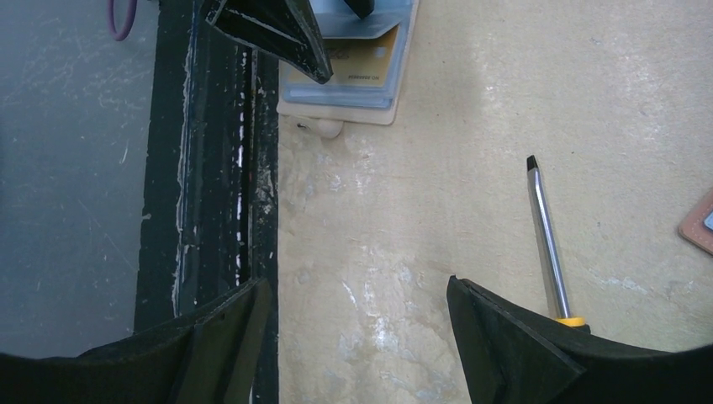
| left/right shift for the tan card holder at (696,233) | right 183 millimeters |
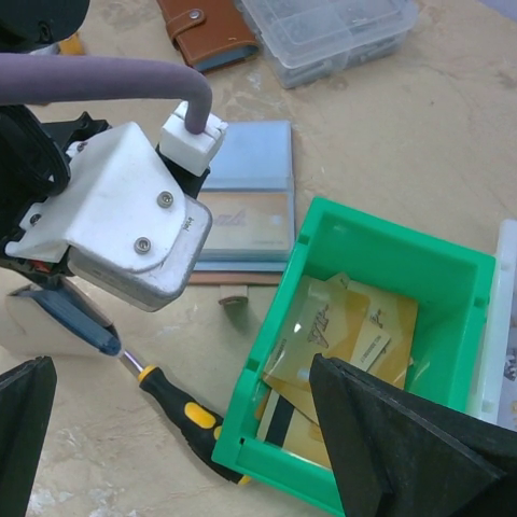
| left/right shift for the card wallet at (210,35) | right 23 millimeters |
